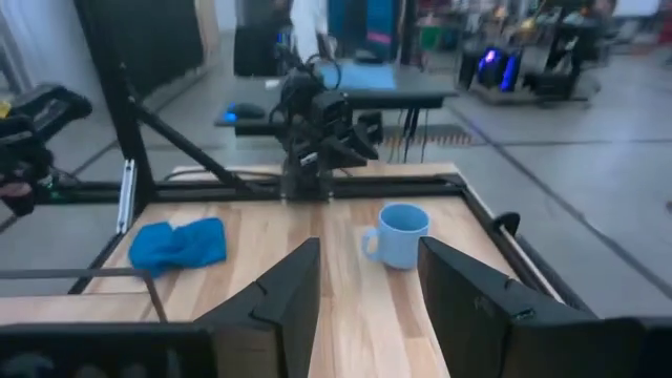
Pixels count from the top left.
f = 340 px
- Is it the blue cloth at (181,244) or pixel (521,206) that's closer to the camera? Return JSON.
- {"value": "blue cloth at (181,244)"}
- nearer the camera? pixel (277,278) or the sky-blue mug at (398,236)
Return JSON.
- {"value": "pixel (277,278)"}
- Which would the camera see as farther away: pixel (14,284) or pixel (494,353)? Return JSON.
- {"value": "pixel (14,284)"}
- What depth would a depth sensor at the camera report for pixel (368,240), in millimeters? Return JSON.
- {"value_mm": 666}
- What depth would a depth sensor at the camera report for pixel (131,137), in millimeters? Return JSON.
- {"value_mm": 688}
